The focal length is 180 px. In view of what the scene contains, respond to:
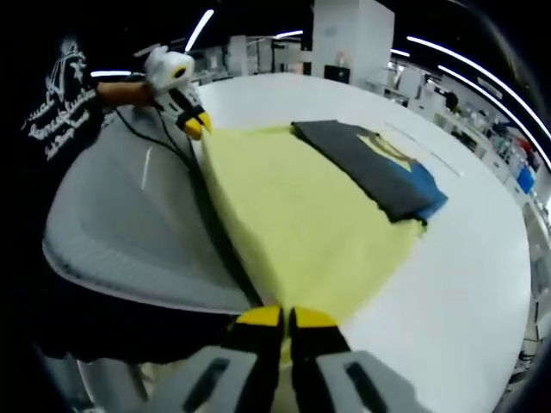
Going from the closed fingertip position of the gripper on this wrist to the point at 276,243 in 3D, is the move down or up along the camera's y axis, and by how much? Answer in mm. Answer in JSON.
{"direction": "up", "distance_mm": 37}

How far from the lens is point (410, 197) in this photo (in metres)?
0.228

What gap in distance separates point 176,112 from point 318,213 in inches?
11.10

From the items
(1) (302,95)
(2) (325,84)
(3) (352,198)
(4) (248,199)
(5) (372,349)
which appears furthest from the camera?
(2) (325,84)

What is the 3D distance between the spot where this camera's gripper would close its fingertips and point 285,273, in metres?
0.021

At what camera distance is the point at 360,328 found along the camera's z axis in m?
0.135

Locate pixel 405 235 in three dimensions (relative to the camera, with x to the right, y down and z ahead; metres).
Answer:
(0.143, 0.015, 0.178)

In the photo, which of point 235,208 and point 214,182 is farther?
point 214,182

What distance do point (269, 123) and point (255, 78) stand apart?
117.6 centimetres

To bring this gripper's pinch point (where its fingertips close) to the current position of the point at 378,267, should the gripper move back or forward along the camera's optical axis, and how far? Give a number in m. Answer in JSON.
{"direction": "forward", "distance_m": 0.027}

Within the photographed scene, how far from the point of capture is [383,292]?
15.3cm

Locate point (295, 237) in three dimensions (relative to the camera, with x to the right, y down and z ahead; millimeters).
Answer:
(11, 14, 164)

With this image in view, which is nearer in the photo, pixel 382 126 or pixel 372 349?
pixel 372 349

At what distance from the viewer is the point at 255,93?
2.208 ft

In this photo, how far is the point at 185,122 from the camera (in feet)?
0.775

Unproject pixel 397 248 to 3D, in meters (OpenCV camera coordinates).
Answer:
(0.123, 0.028, 0.168)

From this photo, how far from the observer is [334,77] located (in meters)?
1.911

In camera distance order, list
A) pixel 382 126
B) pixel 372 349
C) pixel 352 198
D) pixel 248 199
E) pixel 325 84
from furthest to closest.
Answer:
pixel 325 84
pixel 382 126
pixel 352 198
pixel 248 199
pixel 372 349

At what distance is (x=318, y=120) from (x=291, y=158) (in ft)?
0.801

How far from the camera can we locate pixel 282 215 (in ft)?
0.603

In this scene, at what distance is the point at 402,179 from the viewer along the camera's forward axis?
0.256 m

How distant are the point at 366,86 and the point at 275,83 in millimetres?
2033

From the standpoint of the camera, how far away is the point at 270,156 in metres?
0.265

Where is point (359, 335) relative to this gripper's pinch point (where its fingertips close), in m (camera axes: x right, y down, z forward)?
(0.057, 0.047, 0.003)

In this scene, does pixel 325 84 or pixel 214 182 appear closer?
pixel 214 182

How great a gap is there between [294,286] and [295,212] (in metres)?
0.082

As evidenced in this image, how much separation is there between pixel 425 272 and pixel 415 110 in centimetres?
247.7
